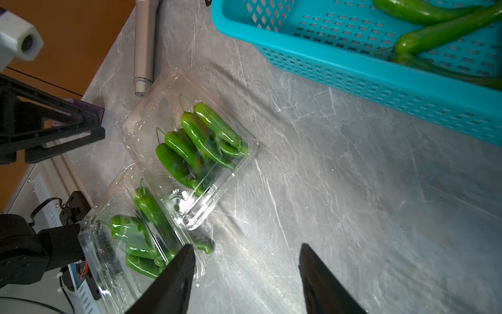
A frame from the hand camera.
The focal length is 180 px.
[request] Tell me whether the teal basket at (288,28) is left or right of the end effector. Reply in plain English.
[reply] For alignment with the teal basket at (288,28), the direction of travel is right.
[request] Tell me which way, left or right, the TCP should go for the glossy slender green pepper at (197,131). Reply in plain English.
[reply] In the photo, the glossy slender green pepper at (197,131) is found to the left of the gripper.
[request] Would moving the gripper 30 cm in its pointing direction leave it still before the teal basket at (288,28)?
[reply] No.
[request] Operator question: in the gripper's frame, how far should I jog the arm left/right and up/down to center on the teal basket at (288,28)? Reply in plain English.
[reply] The in-plane displacement from the gripper axis to the teal basket at (288,28) amounts to 5.9 cm right and 12.4 cm up.
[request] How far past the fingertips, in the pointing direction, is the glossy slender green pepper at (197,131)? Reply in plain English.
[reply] In the pointing direction, the distance still to close between the jaws and the glossy slender green pepper at (197,131) is 15.7 cm.
